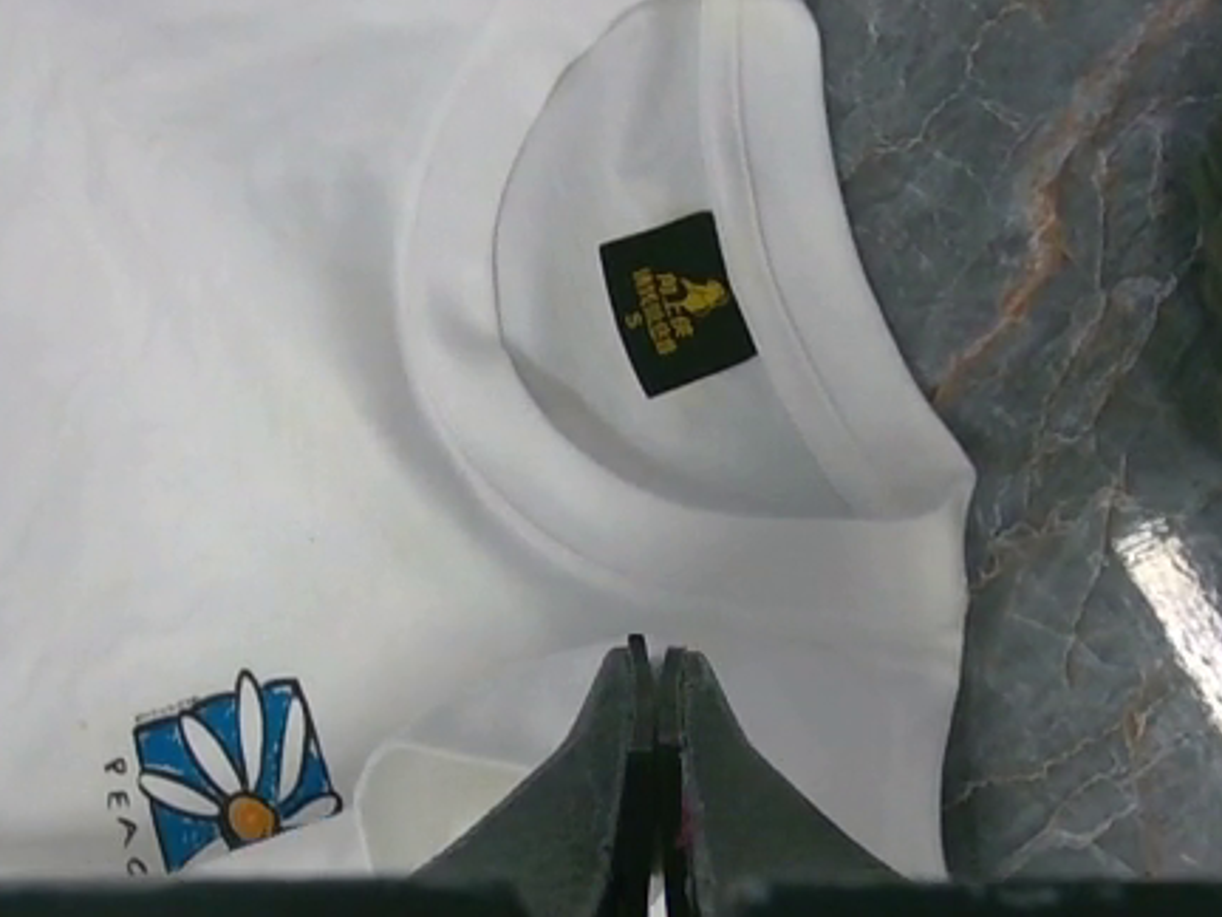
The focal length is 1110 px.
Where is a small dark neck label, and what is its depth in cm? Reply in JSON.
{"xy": [685, 335], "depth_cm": 28.2}
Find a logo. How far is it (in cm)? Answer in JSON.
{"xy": [233, 762], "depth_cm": 33.5}
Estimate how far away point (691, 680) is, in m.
0.130
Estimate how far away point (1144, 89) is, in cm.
25.0
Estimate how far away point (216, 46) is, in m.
0.325
